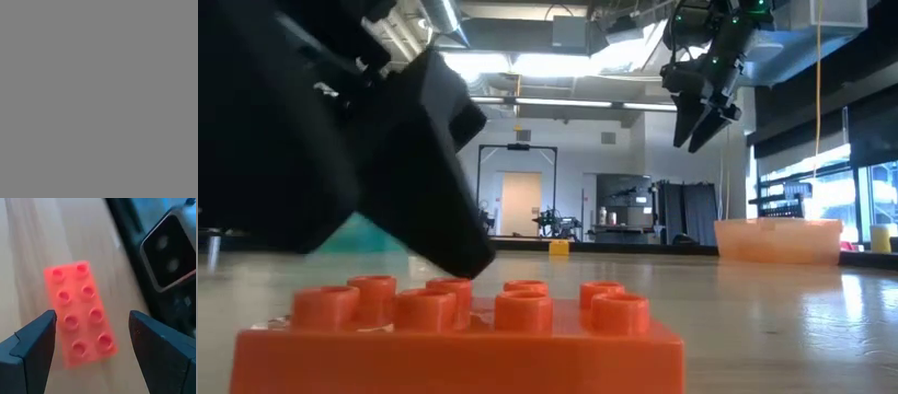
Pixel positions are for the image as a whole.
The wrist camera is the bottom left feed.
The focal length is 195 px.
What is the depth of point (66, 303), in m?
0.130
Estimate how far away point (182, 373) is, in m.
0.061
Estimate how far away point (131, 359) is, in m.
0.142
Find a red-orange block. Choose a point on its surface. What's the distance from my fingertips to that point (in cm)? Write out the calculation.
Where the fingertips would meet: at (91, 322), depth ≈ 11.0 cm
Red-orange block: at (79, 314), depth ≈ 12.9 cm
Forward = object depth - fingertip depth = 12.9 - 11.0 = 1.9 cm
Right of the fingertips ≈ -0.6 cm
Down from the fingertips ≈ -0.2 cm
Distance = √(forward² + right² + down²) = √(1.9² + (-0.6)² + (-0.2)²) = 2.0 cm
